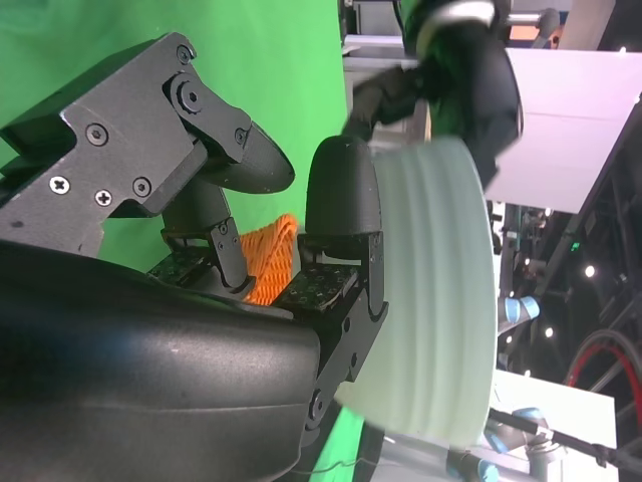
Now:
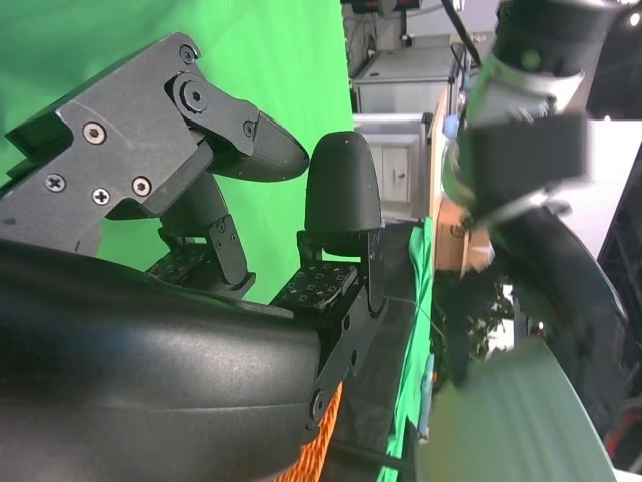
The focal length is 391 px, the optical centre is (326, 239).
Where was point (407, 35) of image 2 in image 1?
out of view
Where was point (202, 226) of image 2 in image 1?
moved
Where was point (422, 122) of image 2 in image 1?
hidden
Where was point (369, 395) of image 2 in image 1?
hidden
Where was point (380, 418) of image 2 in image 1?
hidden
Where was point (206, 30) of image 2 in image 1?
out of view
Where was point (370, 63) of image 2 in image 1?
out of view
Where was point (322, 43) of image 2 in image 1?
out of view
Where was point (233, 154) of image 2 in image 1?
moved
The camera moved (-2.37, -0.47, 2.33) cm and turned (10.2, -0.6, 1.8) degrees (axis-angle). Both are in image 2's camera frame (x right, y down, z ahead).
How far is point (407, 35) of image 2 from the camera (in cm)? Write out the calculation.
In image 1: out of view, so can't triangulate
Depth: about 337.8 cm
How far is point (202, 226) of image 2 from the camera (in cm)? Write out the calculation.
In image 1: it moved, so can't triangulate
Depth: about 18.9 cm
